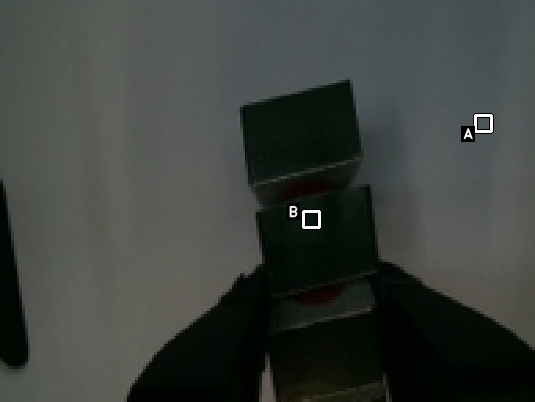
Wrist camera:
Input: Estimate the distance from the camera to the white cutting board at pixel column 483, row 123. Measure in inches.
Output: 6
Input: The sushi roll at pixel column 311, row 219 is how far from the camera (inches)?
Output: 4
